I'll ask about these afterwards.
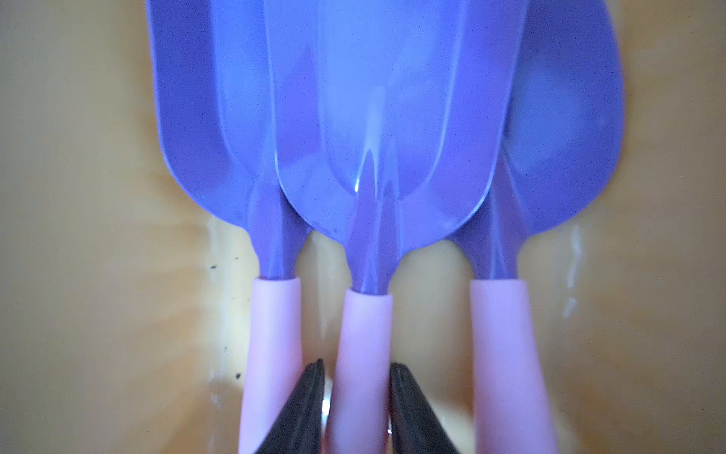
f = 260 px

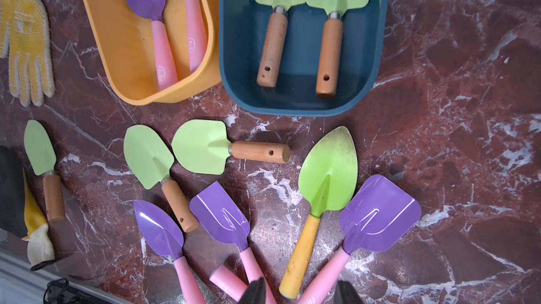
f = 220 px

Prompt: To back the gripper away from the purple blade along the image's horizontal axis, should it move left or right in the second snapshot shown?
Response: left

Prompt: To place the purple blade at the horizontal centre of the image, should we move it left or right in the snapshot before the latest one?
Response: right

